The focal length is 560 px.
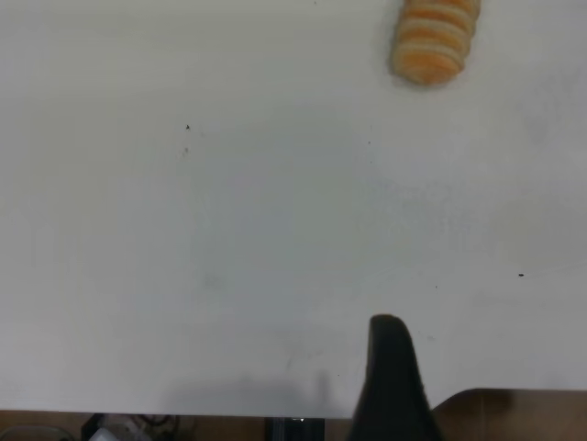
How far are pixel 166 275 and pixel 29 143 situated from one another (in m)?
0.161

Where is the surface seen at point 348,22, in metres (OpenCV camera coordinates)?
(0.044, -0.185, 0.509)

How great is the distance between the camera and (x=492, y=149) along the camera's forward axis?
482 millimetres

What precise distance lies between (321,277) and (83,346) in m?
0.189

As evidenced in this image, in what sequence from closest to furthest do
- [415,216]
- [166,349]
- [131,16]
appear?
[166,349] < [415,216] < [131,16]

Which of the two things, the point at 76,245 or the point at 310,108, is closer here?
the point at 76,245

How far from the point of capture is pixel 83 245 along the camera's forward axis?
44.9cm

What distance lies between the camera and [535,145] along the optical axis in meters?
0.484

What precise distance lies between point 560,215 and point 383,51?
206mm

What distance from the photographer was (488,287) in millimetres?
451

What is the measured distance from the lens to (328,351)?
434 mm

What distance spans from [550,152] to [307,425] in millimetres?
806

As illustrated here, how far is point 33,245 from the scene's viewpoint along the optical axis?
0.448 m

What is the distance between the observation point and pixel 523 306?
17.63 inches

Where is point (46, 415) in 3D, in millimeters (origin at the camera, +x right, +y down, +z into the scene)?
(-535, 398, 1200)

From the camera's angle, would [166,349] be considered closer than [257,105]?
Yes

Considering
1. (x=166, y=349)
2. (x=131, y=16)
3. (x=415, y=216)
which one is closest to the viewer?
(x=166, y=349)

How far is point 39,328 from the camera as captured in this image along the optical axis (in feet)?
1.416

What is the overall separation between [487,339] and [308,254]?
0.154 m

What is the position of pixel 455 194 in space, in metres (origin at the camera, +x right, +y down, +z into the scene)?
(0.130, -0.028, 0.470)

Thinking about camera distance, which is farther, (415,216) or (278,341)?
(415,216)

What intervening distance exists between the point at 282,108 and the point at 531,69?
0.735 feet

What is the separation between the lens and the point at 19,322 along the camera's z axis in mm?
432
